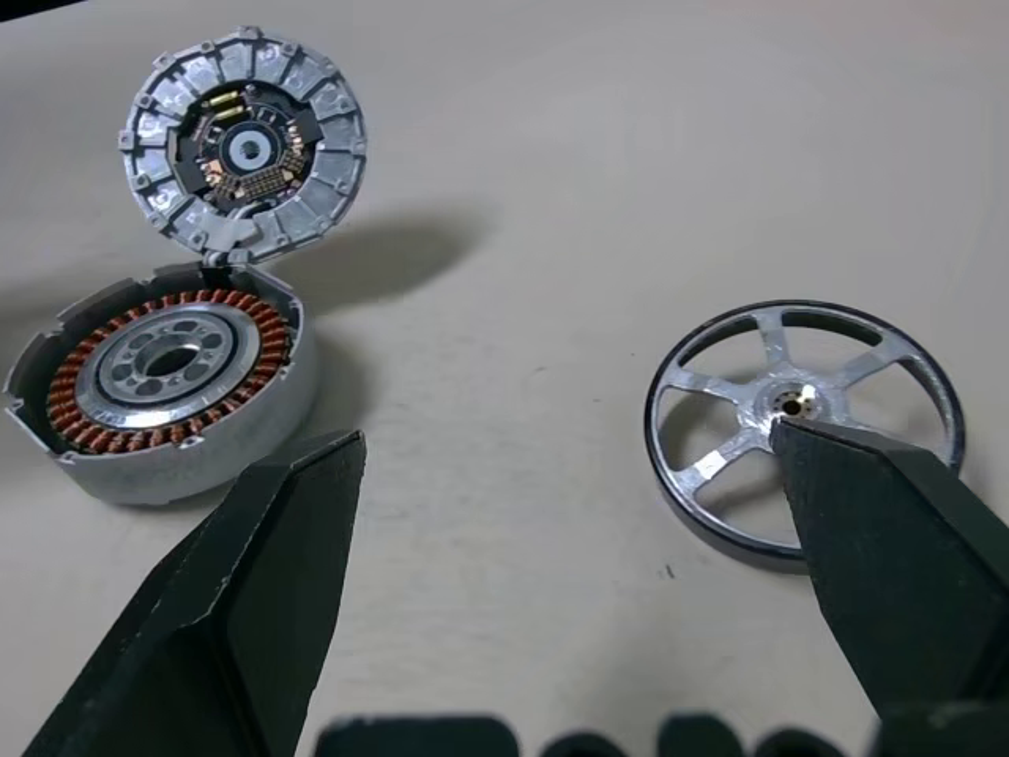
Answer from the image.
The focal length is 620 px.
(1) How far away does the lid near (243, 142) sit from the point where this was shot? (in cm) No need to be exact. Tell me briefly.
Solution: Measured from the camera, the lid near (243, 142) is 23 cm away.
(2) How much jaw opening does the lid near (243, 142) require? (in cm) No need to be exact. Tell me briefly.
Solution: Edge to edge, the lid near (243, 142) spans 9 cm.
